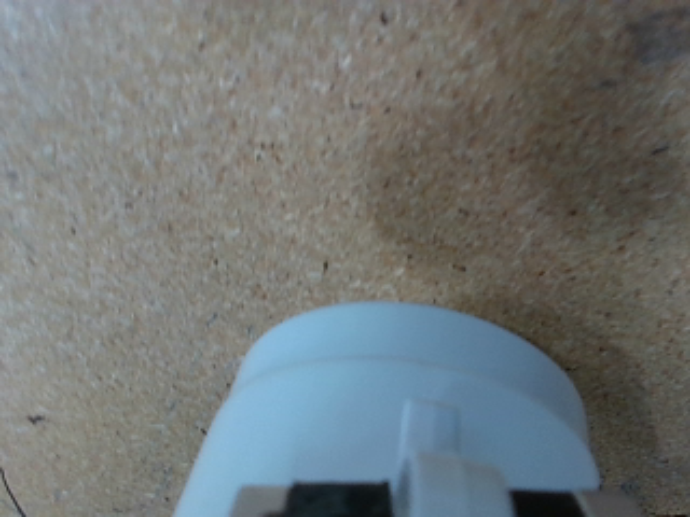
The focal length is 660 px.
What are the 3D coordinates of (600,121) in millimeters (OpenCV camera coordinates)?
(61, -34, 165)

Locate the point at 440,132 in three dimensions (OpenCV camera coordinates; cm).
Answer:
(2.2, -3.2, 17.1)

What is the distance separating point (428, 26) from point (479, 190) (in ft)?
0.157

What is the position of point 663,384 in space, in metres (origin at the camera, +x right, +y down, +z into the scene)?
(0.105, 0.043, 0.227)

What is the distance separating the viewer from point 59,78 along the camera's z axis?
0.170 meters

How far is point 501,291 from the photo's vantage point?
8.08 inches

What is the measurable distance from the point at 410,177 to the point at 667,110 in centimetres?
6.5

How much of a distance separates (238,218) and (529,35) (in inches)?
3.72

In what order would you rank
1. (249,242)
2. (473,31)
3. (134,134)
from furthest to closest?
(249,242) > (134,134) > (473,31)

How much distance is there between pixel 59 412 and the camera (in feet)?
0.885

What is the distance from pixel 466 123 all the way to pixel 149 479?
22.3cm

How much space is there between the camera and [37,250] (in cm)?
21.1

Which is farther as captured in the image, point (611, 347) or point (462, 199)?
point (611, 347)

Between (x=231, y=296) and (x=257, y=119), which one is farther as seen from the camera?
(x=231, y=296)

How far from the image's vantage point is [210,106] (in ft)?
0.563

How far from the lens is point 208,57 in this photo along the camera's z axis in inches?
6.41

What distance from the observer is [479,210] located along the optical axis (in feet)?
0.609

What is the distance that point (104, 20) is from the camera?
159mm

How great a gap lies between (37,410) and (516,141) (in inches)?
8.58

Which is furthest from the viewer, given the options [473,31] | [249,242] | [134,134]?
[249,242]

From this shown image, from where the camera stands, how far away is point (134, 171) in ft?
0.613

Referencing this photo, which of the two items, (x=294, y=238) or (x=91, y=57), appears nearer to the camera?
(x=91, y=57)
